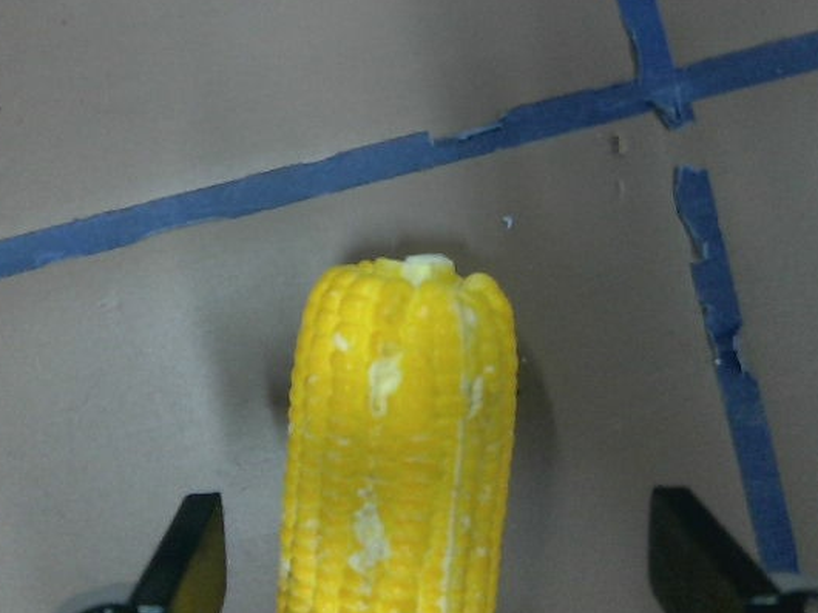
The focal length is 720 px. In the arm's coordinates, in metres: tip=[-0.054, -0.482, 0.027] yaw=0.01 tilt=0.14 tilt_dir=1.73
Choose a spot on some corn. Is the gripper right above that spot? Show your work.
Corn: at (405, 372)
Going straight down, the gripper lands at: (431, 509)
Error right in the picture ≈ -0.005 m
Error up in the picture ≈ 0.032 m
Picture right, in the arm's axes = (cos(yaw), sin(yaw)) = (cos(0.01), sin(0.01)) = (1.000, 0.010)
Picture up, in the arm's axes = (-sin(yaw), cos(yaw)) = (-0.010, 1.000)
Move = error right × picture right + error up × picture up = -0.005 × (1.000, 0.010) + 0.032 × (-0.010, 1.000) = (-0.005, 0.032) m
Target = tip + move = (-0.054, -0.482) + (-0.005, 0.032) = (-0.059, -0.450) m
Length of the move = √((-0.005)² + 0.032²) = 0.032 m
Lined up (within 0.02 m)? 0.032 ≥ 0.02, so no
